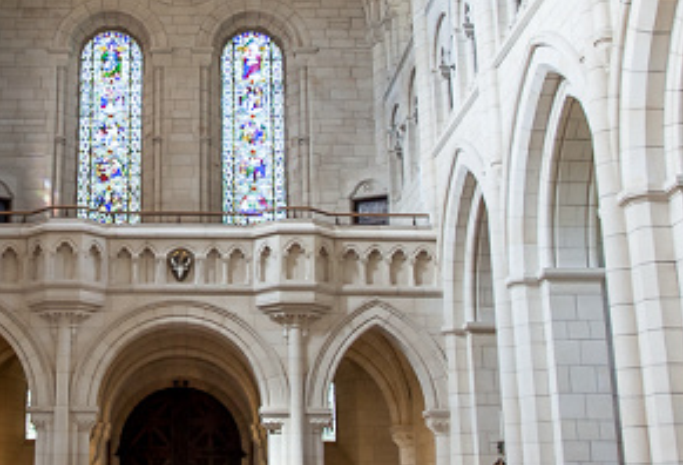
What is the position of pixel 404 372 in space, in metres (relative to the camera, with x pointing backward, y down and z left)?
(-23.37, 2.42, -1.07)

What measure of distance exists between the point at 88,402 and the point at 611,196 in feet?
32.9

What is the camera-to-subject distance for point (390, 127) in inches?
968

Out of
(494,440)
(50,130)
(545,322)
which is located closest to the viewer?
(545,322)

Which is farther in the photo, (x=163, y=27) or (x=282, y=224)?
(x=163, y=27)

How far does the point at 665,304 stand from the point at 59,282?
1048 centimetres

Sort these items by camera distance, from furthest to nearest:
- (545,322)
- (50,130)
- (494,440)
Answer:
(50,130), (494,440), (545,322)

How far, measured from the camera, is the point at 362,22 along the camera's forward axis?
26.0 m

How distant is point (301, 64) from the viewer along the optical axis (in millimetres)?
25621

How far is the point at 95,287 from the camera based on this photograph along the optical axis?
63.5 ft

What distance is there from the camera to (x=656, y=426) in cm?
1106

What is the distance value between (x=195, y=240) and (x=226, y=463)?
19.9ft

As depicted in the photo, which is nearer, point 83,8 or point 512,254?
point 512,254

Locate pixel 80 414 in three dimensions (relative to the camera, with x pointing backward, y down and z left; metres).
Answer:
(-19.09, 2.68, 3.83)

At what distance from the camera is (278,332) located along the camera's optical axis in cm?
1979

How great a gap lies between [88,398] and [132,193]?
21.4 ft

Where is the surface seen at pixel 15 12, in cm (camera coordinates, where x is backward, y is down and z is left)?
(-2521, -437, 649)

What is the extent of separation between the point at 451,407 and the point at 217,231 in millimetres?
4327

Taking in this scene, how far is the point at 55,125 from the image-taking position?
24.7 metres

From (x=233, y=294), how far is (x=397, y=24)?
6.91 m

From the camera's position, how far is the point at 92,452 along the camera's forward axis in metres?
21.1

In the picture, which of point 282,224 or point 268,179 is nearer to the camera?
point 282,224

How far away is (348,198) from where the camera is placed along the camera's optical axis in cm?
2494
